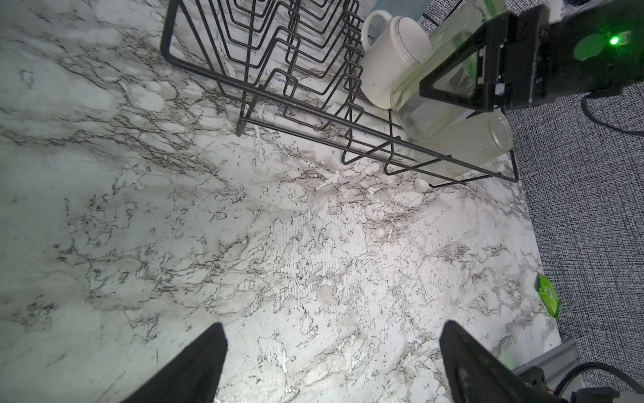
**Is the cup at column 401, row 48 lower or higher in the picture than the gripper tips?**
higher

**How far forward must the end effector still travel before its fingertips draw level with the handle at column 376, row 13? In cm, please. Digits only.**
31.2

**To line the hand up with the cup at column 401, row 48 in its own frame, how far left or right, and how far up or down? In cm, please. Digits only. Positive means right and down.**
(8.7, -12.4)

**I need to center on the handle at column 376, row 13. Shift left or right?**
right

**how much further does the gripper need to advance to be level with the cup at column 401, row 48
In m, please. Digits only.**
0.259

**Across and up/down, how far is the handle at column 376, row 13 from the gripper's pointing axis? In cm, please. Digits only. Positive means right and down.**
(6.4, -16.7)

